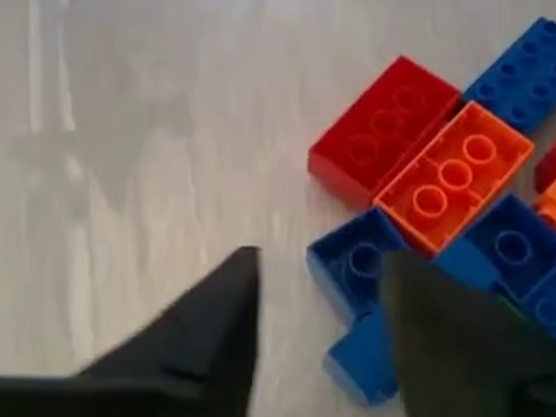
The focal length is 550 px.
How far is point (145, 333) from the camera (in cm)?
7.2
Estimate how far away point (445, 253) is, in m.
0.199
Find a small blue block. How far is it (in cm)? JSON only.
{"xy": [361, 264], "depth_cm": 20.1}
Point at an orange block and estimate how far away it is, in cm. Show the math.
Location: (454, 177)
Endpoints: (403, 229), (507, 124)
Size in pixels = √((507 − 403)² + (229 − 124)²) = 148 px
True size ≈ 6.0 cm
Distance from the camera = focal length × true size ÷ size in pixels = 550 × 6.0 ÷ 148 = 22.3 cm
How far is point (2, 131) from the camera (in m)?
0.256
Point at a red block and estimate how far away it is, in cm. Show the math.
Location: (385, 126)
Endpoints: (328, 189), (434, 74)
Size in pixels = √((434 − 328)² + (189 − 74)²) = 156 px
True size ≈ 6.8 cm
Distance from the camera = focal length × true size ÷ size in pixels = 550 × 6.8 ÷ 156 = 24.0 cm
